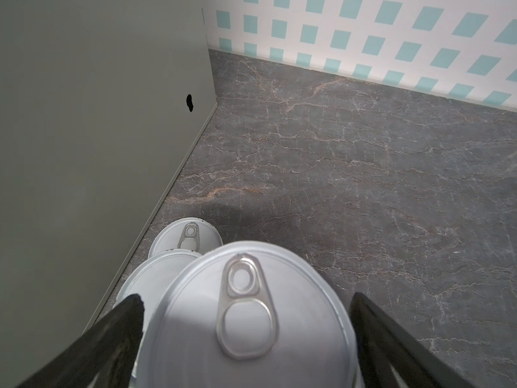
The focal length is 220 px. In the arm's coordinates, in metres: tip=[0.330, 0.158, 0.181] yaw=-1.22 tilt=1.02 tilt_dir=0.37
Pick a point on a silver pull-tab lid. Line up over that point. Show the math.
Silver pull-tab lid: at (304, 322)
Spot straight below the gripper: (243, 309)
Offset right in the image ≈ 0.023 m
Offset up in the image ≈ -0.005 m
Image right, in the arm's axes = (cos(yaw), sin(yaw)) = (cos(-1.22), sin(-1.22)) = (0.344, -0.939)
Image up, in the arm's axes = (-sin(yaw), cos(yaw)) = (0.939, 0.344)
Move = offset right × image right + offset up × image up = 0.023 × (0.344, -0.939) + (-0.005) × (0.939, 0.344) = (0.003, -0.023) m
Target = tip + move = (0.330, 0.158) + (0.003, -0.023) = (0.333, 0.135) m
Length of the move = √(0.003² + (-0.023)²) = 0.023 m
Lined up to begin with (within 0.02 m)? 0.023 ≥ 0.02, so no
